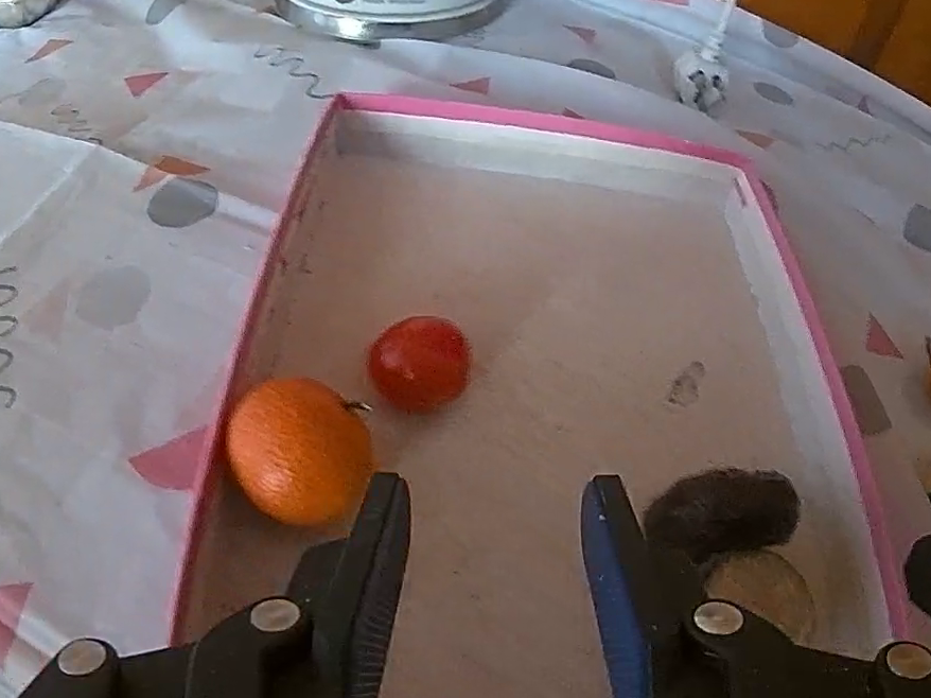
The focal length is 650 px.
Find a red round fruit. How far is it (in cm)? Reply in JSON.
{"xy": [418, 363], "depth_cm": 18.5}
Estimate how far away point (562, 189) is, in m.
0.280
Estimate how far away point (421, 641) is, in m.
0.154
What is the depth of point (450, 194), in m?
0.266
